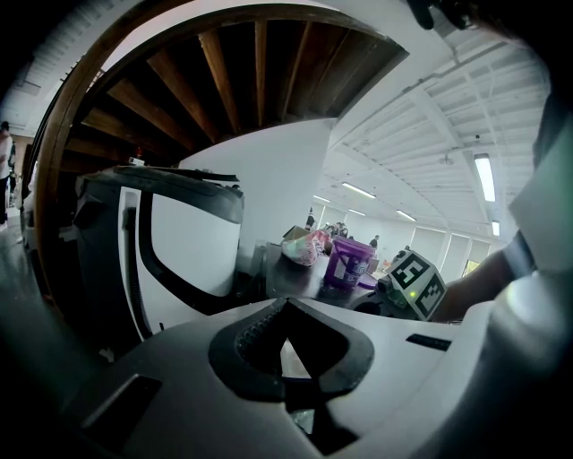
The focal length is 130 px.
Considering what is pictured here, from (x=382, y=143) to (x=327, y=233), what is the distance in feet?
7.430

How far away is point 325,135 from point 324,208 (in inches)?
125.60

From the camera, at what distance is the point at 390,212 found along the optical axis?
4275mm

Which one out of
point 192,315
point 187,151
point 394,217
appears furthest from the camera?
point 394,217

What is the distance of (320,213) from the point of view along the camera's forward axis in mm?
4647

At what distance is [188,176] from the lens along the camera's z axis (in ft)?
1.355

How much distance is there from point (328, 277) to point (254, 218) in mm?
1279

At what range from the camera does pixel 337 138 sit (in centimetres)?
176.9

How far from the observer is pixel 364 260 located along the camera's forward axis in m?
0.426

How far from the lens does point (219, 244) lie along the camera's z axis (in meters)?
0.412

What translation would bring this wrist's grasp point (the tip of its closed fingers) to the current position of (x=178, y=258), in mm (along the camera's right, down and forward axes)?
(-316, 26, 223)

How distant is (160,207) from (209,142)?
151.8 cm

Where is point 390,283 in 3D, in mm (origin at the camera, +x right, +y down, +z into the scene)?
(176, 86, 182)

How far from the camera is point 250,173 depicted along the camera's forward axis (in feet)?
4.910

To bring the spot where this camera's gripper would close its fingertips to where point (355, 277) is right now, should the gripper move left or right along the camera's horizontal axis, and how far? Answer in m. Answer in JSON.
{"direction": "right", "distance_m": 0.246}

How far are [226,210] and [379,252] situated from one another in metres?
5.370

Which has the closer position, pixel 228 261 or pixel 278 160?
pixel 228 261

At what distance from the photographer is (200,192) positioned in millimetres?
354

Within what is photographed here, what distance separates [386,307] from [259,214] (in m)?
1.549

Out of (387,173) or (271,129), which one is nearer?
(271,129)

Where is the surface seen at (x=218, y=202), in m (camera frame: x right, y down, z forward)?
(-0.202, -0.089, 0.384)

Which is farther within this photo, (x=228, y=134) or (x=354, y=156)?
(x=354, y=156)

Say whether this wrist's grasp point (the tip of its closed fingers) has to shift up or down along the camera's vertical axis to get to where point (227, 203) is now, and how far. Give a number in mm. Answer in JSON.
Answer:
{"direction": "up", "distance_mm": 146}

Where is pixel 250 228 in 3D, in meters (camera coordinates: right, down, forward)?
(-0.416, -0.041, 1.621)

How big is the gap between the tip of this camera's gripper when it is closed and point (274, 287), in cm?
25.2

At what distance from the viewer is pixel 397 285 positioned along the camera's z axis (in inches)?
6.47

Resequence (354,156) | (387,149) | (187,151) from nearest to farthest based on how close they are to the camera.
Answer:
(187,151), (387,149), (354,156)
